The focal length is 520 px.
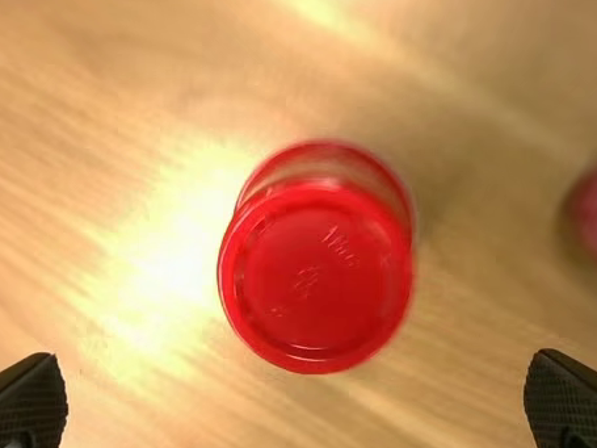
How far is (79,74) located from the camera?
27.0 cm

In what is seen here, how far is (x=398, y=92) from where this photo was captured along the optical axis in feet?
0.854

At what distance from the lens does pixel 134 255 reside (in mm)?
281

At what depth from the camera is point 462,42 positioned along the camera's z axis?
0.836 feet

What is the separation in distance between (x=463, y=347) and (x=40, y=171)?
249mm

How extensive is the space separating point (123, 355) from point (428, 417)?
17.2 cm

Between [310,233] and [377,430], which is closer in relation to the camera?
[310,233]

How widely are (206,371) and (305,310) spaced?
0.144 meters

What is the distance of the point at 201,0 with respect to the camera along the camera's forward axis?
0.261 metres

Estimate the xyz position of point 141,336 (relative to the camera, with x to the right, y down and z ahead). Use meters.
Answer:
(-0.088, 0.063, 0.287)

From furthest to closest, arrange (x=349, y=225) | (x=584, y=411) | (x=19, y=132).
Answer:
(x=19, y=132)
(x=349, y=225)
(x=584, y=411)

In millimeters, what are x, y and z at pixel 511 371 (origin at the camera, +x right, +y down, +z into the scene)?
(113, 78, 275)

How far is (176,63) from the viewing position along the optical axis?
26.6 cm

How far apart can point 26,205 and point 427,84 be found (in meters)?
0.226

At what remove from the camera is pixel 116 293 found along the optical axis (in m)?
0.285

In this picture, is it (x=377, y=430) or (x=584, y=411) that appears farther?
(x=377, y=430)

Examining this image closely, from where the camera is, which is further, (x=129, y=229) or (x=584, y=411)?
(x=129, y=229)

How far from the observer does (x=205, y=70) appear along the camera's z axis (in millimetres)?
265

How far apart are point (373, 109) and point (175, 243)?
12.7 cm

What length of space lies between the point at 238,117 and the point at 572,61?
0.170m

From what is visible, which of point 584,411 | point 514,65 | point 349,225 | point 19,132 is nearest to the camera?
point 584,411

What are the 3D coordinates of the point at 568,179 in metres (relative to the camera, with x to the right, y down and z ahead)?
(0.137, -0.023, 0.260)

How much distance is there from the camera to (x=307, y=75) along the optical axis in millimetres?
262
